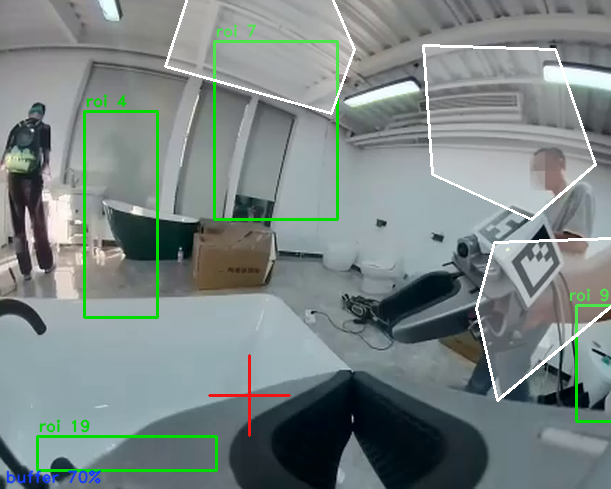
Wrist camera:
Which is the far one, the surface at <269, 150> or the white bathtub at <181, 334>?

The surface at <269, 150>

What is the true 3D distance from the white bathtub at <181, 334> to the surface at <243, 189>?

3.26 metres

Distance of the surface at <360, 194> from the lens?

4.29 metres

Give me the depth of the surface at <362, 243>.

4.17 metres

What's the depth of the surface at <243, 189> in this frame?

3.76 metres

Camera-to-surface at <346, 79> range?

2.20 metres

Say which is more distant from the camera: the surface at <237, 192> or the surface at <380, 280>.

The surface at <237, 192>

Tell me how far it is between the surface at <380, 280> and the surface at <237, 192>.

2.83 metres

